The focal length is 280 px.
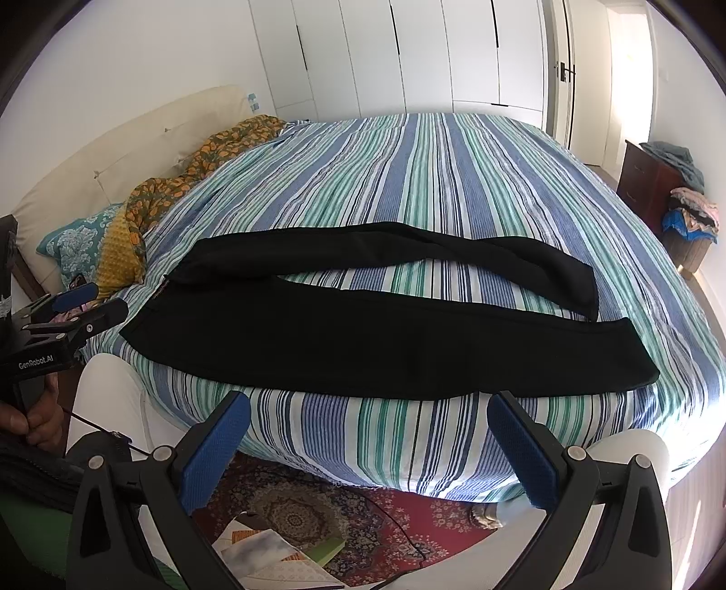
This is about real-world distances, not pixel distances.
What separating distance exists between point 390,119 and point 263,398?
1569mm

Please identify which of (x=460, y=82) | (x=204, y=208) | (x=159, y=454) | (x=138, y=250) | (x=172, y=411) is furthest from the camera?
(x=460, y=82)

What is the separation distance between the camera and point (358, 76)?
1672 millimetres

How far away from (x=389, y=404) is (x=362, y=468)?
0.099m

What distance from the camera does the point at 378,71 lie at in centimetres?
161.7

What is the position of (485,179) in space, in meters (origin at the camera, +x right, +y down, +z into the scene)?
(0.321, -0.353, 0.634)

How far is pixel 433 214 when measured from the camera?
1.798ft

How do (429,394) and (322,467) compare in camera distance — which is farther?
(322,467)

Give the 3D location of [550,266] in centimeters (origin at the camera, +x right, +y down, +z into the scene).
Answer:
(30.1, -7.3, 37.5)

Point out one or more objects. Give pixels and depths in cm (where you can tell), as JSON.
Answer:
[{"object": "patterned red rug", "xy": [363, 518], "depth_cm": 57.9}, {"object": "dark wooden cabinet", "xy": [649, 182]}]

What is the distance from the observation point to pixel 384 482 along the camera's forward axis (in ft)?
1.052

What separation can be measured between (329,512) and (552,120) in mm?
2981

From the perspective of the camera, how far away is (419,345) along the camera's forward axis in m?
0.326

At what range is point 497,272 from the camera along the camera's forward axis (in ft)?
1.341

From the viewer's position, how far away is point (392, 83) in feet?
5.516

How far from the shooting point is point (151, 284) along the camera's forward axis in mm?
570

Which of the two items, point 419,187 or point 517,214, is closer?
point 517,214

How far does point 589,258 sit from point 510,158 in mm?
539
